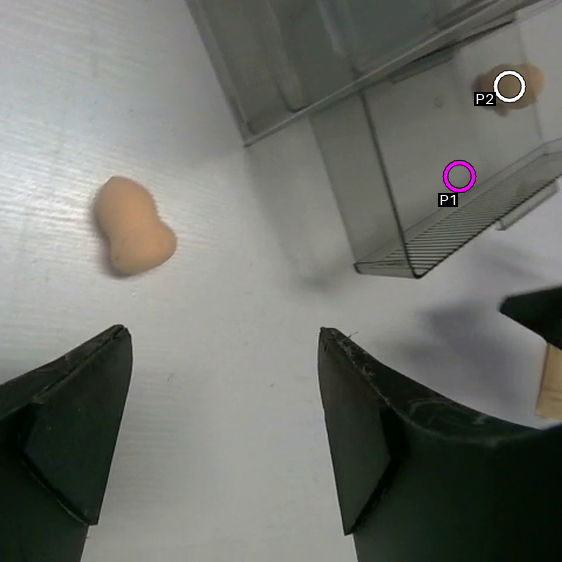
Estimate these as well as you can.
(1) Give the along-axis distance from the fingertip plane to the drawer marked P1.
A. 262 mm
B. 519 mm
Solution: A. 262 mm
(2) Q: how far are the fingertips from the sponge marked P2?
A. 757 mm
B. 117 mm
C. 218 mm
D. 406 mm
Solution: D. 406 mm
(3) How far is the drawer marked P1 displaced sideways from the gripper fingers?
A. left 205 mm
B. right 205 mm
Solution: B. right 205 mm
